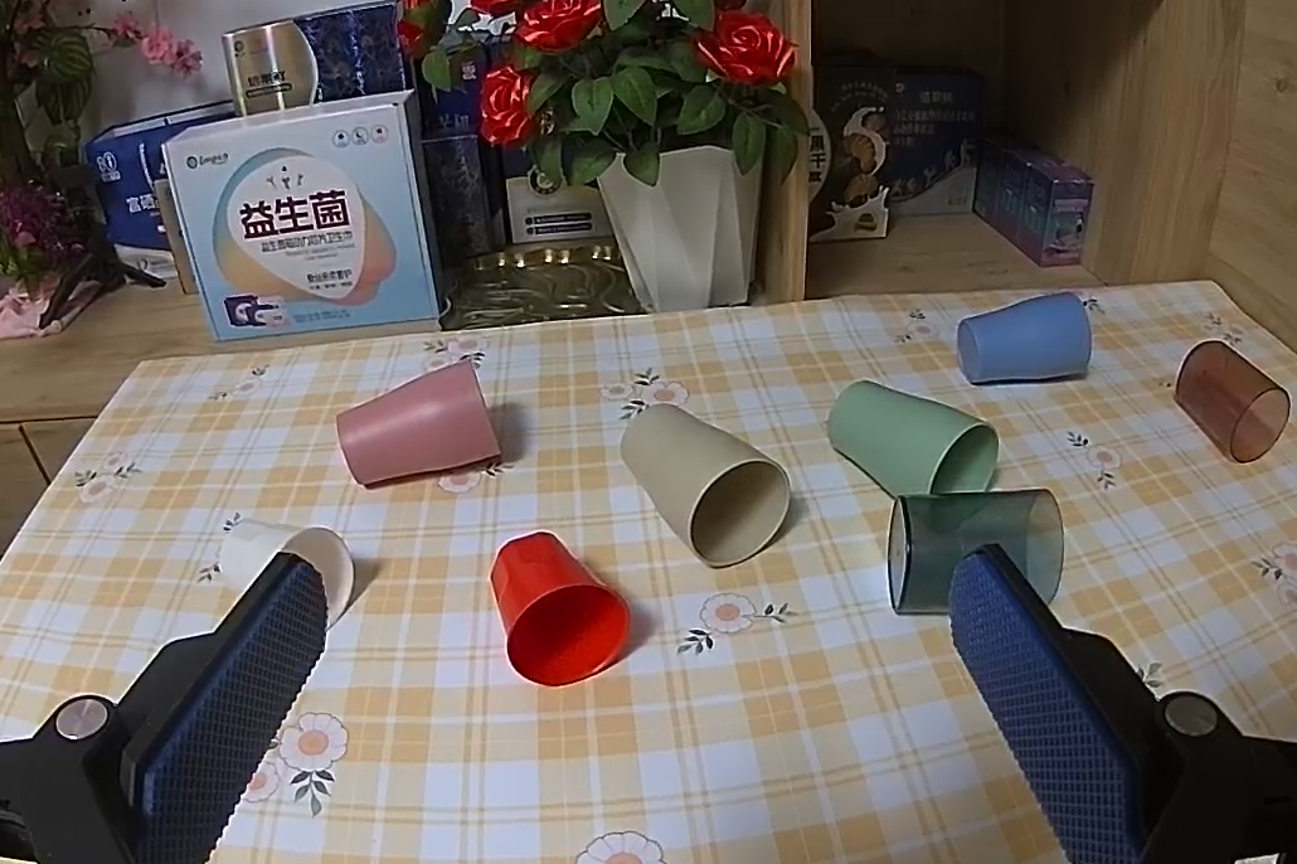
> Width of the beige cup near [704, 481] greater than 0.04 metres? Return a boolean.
True
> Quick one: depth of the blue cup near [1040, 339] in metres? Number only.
0.569
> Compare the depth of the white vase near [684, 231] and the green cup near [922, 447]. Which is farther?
white vase
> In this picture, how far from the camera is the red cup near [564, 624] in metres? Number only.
0.401
